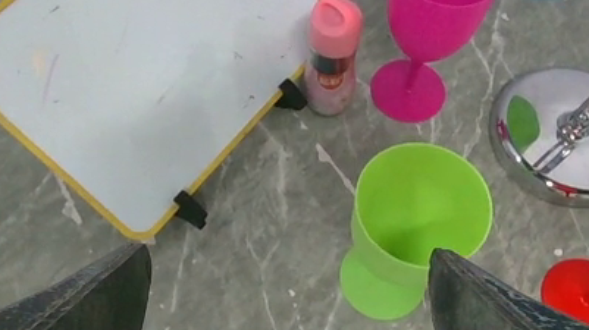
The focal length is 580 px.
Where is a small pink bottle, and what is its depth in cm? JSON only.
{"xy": [335, 24], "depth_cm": 45.4}
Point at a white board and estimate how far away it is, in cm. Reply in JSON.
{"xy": [137, 59], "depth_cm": 48.5}
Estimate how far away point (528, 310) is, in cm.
10.1
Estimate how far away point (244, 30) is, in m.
0.533
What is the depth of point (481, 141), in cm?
55.4
